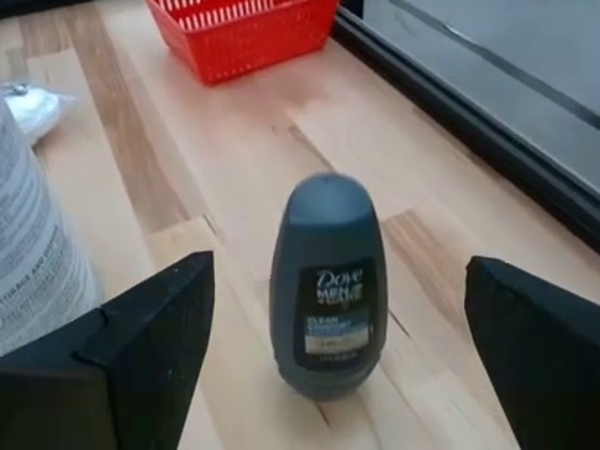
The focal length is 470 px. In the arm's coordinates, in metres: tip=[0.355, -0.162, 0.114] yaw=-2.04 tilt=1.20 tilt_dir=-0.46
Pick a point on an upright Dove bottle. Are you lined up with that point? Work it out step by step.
Upright Dove bottle: pixel (327, 284)
Spot straight below the gripper: below the picture
Gap right in the picture ≈ -0.001 m
Gap up in the picture ≈ 0.027 m
Picture right, in the arm's axes = (cos(yaw), sin(yaw)) = (cos(-2.04), sin(-2.04)) = (-0.452, -0.892)
Picture up, in the arm's axes = (-sin(yaw), cos(yaw)) = (0.892, -0.452)
Move = gap right · picture right + gap up · picture up = -0.001 · (-0.452, -0.892) + 0.027 · (0.892, -0.452) = (0.025, -0.011) m
New position = tip + move = (0.355, -0.162) + (0.025, -0.011) = (0.380, -0.173) m
Distance to move = √(0.025² + (-0.011)²) = 0.027 m
Lined up (within 0.02 m)? 0.027 ≥ 0.02, so no
